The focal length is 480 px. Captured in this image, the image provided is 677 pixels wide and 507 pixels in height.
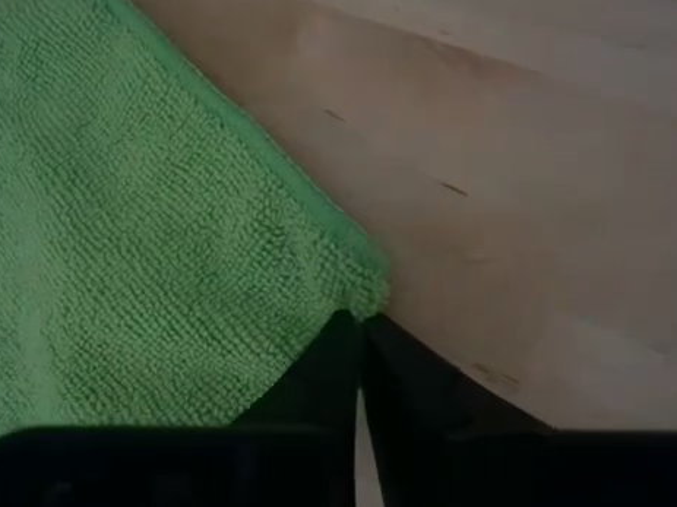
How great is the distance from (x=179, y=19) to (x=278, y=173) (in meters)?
0.057

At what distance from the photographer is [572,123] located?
0.103 meters

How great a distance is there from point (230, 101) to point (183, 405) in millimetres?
78

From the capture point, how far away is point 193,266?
119 mm

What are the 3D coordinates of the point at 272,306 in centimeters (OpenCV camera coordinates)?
(-1.6, 1.3, 11.3)

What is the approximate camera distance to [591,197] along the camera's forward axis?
10.1 cm

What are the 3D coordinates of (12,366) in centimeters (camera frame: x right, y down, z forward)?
(-9.5, 3.3, 13.3)

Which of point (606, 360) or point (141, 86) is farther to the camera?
point (141, 86)

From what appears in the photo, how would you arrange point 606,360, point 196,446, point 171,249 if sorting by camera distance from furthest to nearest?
point 171,249 → point 606,360 → point 196,446

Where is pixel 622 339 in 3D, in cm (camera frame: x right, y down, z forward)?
(5.8, 1.8, 9.8)

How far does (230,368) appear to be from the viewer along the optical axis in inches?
4.53

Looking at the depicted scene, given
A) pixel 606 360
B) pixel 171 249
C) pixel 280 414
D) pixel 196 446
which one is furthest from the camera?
pixel 171 249

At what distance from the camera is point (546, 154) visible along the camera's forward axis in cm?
10.4

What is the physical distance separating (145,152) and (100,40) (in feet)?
0.122

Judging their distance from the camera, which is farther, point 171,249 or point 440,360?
point 171,249

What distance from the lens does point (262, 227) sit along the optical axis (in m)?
0.115

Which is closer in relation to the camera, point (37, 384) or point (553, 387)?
point (553, 387)

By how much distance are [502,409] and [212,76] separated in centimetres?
10.9

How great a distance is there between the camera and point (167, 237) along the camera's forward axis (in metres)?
0.122

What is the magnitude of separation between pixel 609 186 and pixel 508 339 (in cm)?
3.9

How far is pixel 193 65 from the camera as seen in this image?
0.127 m

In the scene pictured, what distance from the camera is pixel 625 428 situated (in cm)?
9.6
